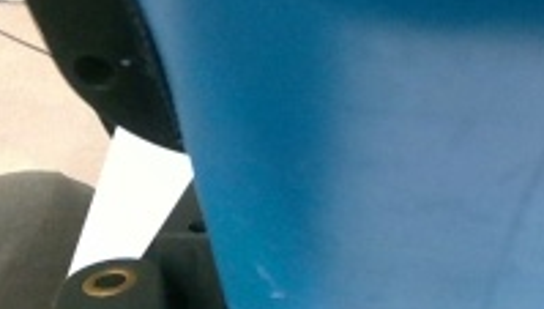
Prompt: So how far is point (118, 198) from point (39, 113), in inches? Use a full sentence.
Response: The real-world distance between point (118, 198) and point (39, 113) is approximately 47.7 in.

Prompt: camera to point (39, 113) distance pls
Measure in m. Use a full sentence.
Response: The estimated depth of point (39, 113) from the camera is 1.492 m.

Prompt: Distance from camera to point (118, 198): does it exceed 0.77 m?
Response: no

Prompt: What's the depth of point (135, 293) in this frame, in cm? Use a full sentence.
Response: Along the camera's viewing axis, point (135, 293) is 7.2 cm out.

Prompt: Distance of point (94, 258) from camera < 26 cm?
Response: no

